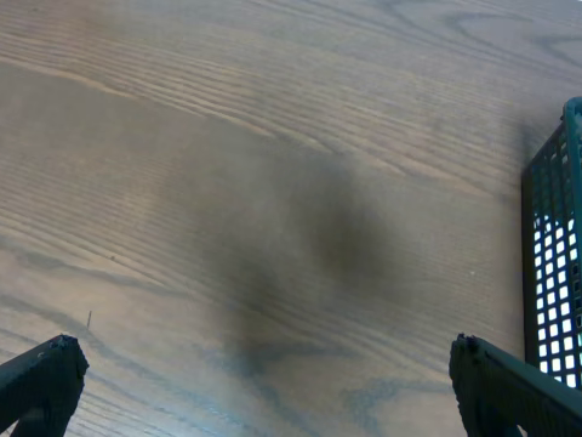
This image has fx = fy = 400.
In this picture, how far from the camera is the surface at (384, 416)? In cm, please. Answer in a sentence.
The estimated depth of the surface at (384, 416) from the camera is 30.0 centimetres.
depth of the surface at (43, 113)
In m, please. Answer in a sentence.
The surface at (43, 113) sits 0.402 metres from the camera.
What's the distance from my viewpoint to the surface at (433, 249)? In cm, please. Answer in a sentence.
The distance between the lens and the surface at (433, 249) is 36.6 centimetres.
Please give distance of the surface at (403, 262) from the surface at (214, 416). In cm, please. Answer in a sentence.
The surface at (214, 416) lies at a distance from the surface at (403, 262) of about 20.3 centimetres.
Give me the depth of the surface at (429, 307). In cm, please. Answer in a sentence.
From the lens, the surface at (429, 307) is about 34.1 centimetres away.
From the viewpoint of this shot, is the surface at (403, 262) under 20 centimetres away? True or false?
False.
